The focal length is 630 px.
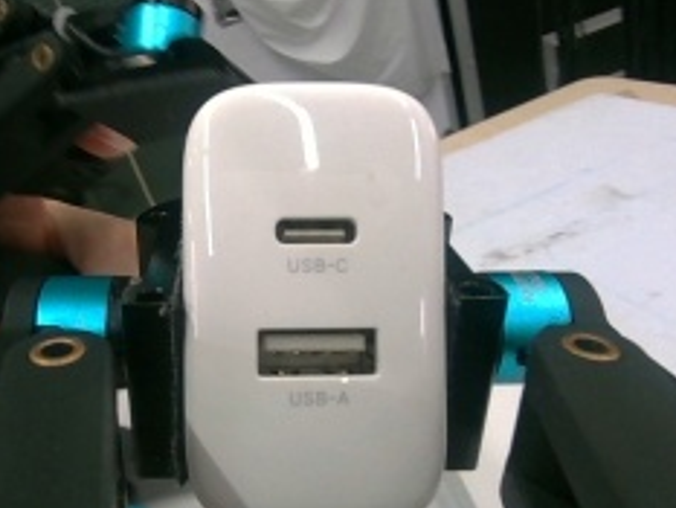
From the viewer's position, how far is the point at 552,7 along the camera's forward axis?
46.88 inches

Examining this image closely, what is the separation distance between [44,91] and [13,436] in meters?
0.087

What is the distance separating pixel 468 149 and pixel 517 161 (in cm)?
6.0

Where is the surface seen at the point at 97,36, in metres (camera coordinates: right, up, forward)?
(-0.049, 0.044, 0.124)

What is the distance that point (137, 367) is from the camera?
0.082 metres

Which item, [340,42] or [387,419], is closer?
[387,419]

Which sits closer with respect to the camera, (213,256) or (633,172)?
(213,256)

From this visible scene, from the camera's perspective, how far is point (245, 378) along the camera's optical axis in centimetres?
8.4

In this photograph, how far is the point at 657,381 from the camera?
0.247 feet

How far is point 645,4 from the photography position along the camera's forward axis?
1354 millimetres

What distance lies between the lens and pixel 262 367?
8.5 centimetres

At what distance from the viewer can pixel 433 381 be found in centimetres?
8.7

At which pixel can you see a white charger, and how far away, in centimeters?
[314, 300], 8.5 centimeters

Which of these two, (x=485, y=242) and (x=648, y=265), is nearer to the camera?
(x=648, y=265)

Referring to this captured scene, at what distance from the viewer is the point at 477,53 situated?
76.30 inches

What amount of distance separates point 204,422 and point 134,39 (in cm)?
7.8

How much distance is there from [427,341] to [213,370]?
29 mm

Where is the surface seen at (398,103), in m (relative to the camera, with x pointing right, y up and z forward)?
(0.008, 0.020, 0.088)
